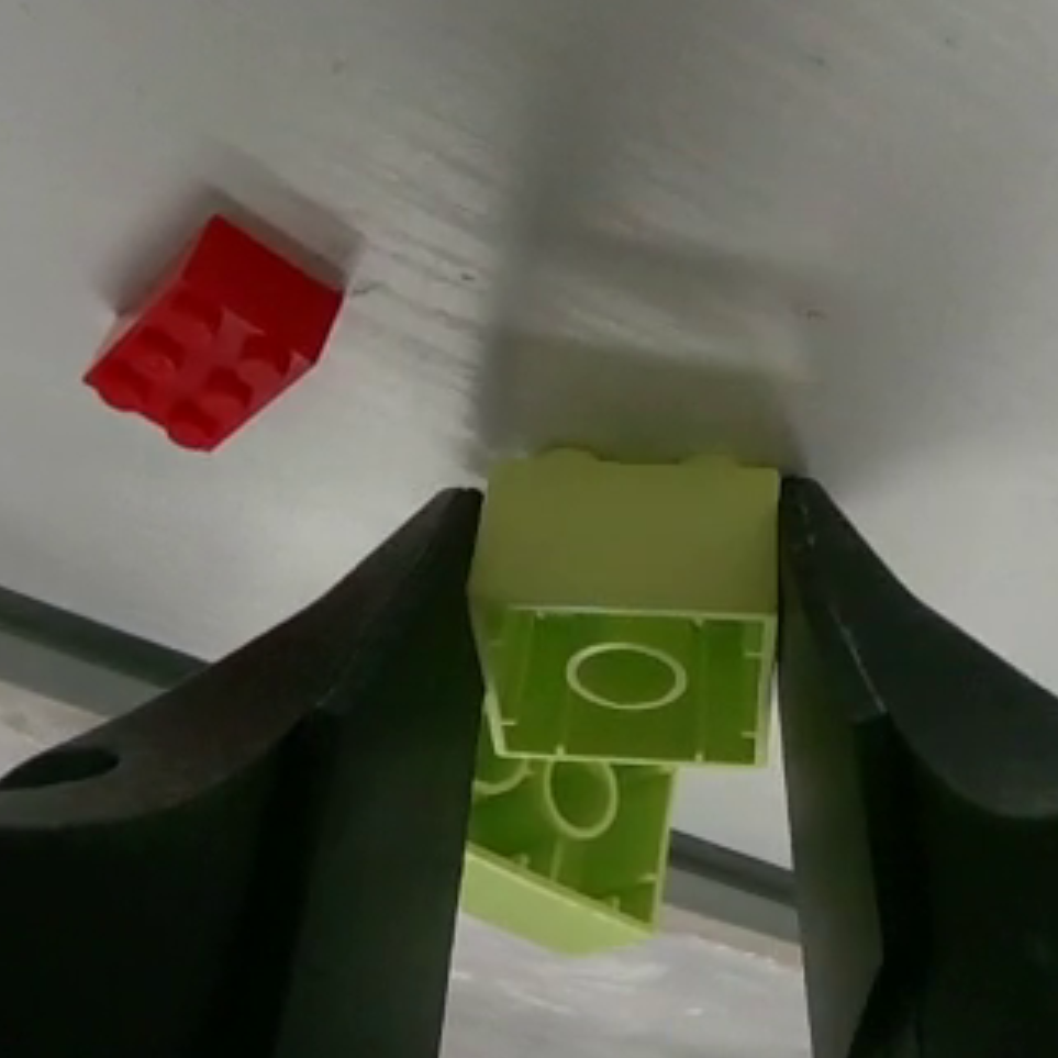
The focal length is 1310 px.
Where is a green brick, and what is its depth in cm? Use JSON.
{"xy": [565, 835], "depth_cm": 17.3}
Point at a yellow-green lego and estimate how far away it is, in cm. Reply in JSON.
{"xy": [624, 578], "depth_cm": 13.5}
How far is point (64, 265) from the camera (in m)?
0.14
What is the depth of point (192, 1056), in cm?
6.3
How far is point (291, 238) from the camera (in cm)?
13.0
